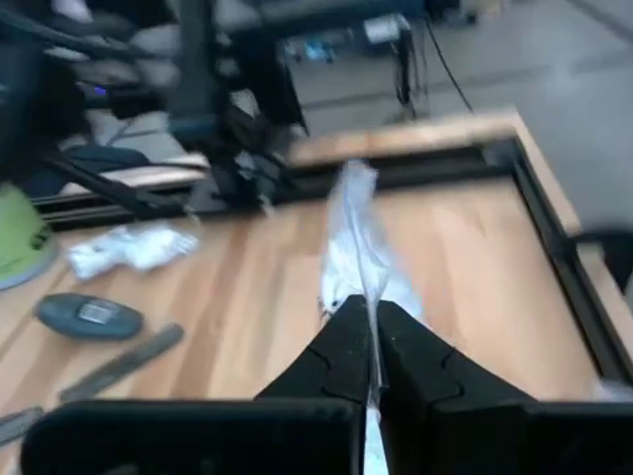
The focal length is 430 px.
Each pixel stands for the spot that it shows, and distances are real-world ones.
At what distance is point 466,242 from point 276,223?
0.24 m

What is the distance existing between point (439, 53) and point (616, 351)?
346.7 cm

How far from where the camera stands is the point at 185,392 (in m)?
0.39

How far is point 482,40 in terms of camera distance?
3383mm

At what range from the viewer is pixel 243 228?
1.858 feet

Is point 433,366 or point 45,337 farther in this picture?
point 45,337

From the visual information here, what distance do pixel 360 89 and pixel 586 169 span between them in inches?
63.39

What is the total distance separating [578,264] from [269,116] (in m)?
0.46

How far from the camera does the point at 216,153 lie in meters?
0.55

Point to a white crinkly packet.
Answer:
[354,251]

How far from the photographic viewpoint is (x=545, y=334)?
1.170ft

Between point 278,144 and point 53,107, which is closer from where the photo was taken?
point 53,107

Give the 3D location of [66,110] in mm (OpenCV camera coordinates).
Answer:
(-147, -75, 254)

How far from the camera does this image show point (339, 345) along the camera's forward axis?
0.08 meters

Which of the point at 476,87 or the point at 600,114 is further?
the point at 476,87

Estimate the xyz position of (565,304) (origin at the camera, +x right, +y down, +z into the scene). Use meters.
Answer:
(0.222, 0.060, 0.375)

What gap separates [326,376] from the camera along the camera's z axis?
0.06 meters

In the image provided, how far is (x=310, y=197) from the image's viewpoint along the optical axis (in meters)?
0.58
